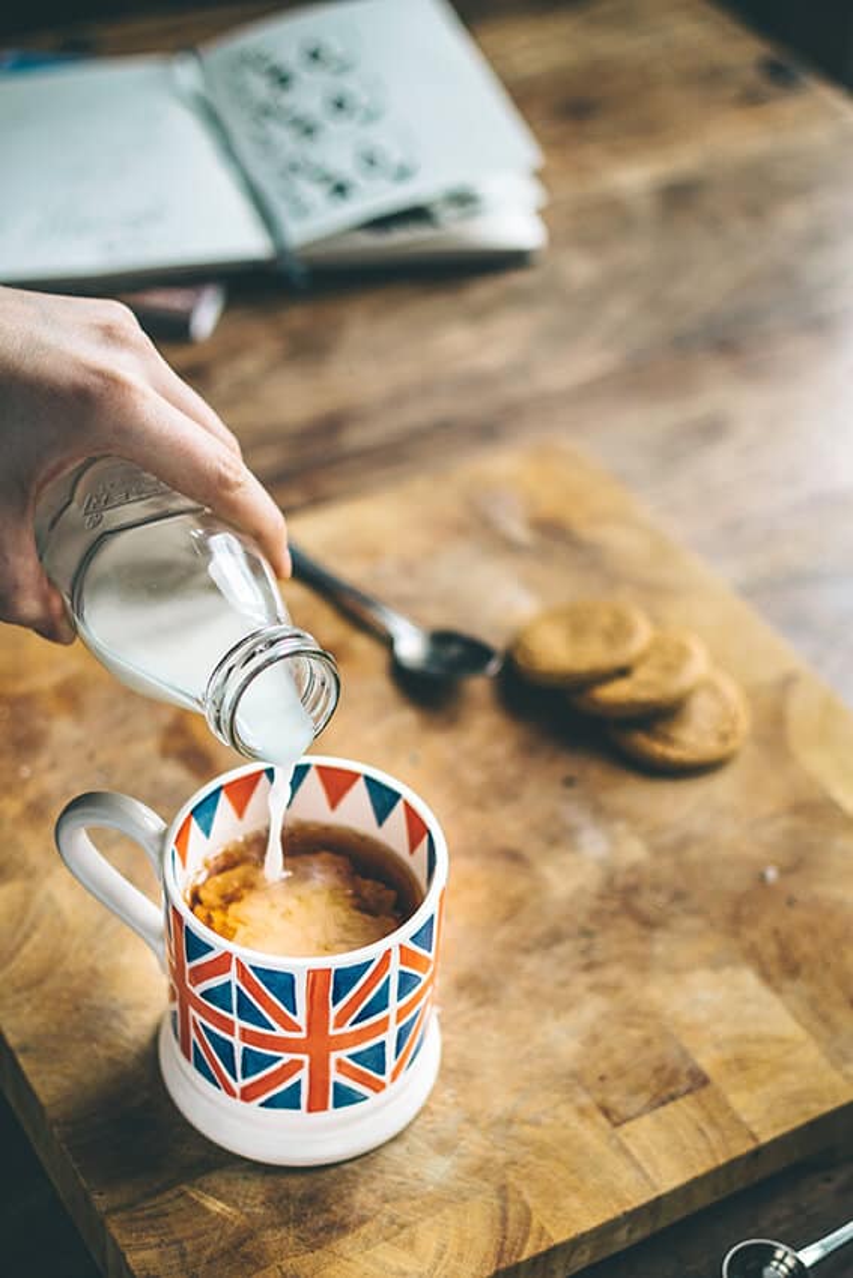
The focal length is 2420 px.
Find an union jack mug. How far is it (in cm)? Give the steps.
Position in the image: (276, 1008)
Endpoints: (200, 791), (363, 1152)
Span in pixels = √((363 − 200)² + (1152 − 791)²) = 396 px
Actual span ≈ 12.6 cm
Depth = focal length × actual span ÷ span in pixels = 2420 × 12.6 ÷ 396 = 77.0 cm
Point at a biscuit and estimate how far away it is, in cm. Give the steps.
Position in the image: (691, 729)
Endpoints: (628, 755), (746, 705)
Span in pixels = √((746 − 628)² + (755 − 705)²) = 128 px
Actual span ≈ 5.0 cm
Depth = focal length × actual span ÷ span in pixels = 2420 × 5.0 ÷ 128 = 94.5 cm
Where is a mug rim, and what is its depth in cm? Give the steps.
Position in the image: (306, 960)
Endpoints: (161, 875), (447, 857)
Span in pixels = √((447 − 161)² + (875 − 857)²) = 287 px
Actual span ≈ 8.8 cm
Depth = focal length × actual span ÷ span in pixels = 2420 × 8.8 ÷ 287 = 74.2 cm
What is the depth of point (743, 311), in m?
1.267
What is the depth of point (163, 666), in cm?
80.0
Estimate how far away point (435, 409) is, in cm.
119.1
